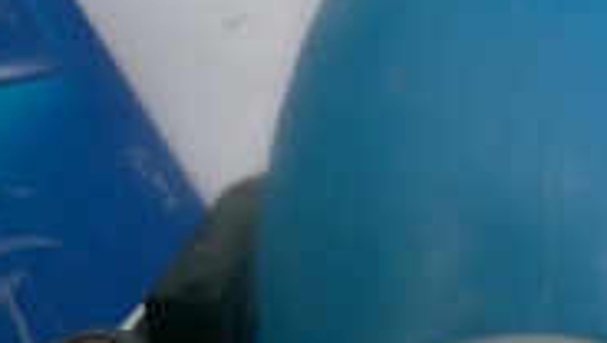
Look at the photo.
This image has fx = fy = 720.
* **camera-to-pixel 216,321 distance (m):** 0.075
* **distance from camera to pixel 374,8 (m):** 0.079
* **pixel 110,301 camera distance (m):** 0.267
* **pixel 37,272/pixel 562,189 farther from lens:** pixel 37,272
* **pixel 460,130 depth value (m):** 0.070
